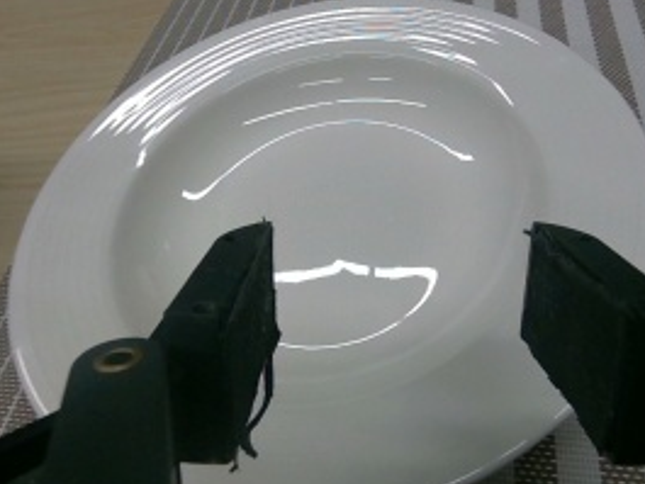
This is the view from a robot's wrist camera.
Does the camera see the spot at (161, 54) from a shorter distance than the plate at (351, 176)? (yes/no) No
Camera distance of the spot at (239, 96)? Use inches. Approx. 9 in
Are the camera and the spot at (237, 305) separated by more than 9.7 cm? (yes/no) No
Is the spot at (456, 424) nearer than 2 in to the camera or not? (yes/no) No
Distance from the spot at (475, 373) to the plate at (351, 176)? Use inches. Approx. 4 in
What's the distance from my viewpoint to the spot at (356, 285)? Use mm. Approx. 189 mm
